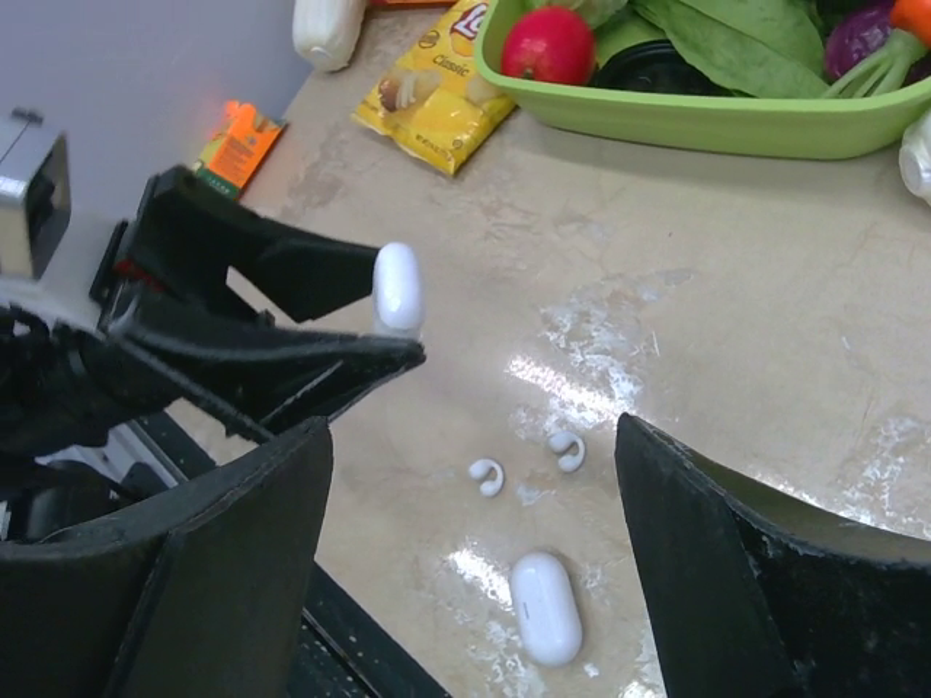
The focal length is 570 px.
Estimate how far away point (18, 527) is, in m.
0.41
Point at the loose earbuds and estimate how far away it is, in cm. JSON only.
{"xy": [488, 474], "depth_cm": 42.0}
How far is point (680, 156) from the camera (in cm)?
44.5
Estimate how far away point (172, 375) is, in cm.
21.8
